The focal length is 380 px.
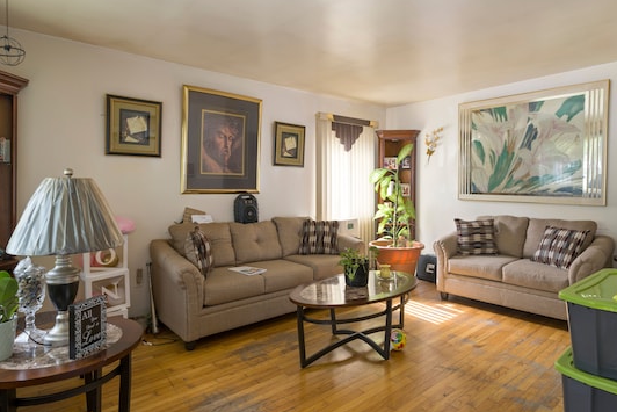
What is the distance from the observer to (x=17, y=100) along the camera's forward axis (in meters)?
3.05

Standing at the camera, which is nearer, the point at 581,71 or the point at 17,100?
the point at 17,100

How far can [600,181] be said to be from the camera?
395cm

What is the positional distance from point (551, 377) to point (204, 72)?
4.06 meters

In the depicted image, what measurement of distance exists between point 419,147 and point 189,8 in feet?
12.8

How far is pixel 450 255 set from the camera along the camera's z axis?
4.37 meters

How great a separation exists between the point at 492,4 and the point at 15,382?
10.4 ft

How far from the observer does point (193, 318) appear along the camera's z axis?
3.07 meters

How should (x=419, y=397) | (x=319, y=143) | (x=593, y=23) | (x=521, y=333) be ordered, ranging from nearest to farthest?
(x=419, y=397) < (x=593, y=23) < (x=521, y=333) < (x=319, y=143)

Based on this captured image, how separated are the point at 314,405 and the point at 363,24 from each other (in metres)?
2.63

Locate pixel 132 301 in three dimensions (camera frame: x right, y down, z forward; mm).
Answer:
(-1662, 899, 3675)

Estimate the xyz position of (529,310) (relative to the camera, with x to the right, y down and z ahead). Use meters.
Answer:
(2.11, 1.00, 3.66)

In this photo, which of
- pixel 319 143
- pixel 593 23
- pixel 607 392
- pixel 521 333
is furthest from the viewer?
pixel 319 143

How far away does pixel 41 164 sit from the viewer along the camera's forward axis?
3174 millimetres

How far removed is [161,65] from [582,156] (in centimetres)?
447

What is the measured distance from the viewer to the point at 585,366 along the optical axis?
145cm

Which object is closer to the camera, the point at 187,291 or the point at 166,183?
the point at 187,291

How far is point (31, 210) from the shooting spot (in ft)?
4.79

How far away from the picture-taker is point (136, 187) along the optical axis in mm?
3684

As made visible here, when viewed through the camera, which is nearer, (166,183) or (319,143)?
(166,183)

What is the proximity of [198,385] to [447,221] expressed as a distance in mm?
3975

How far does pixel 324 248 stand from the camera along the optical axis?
4.41 meters

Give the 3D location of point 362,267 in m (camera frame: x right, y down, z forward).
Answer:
(0.43, 0.48, 3.03)
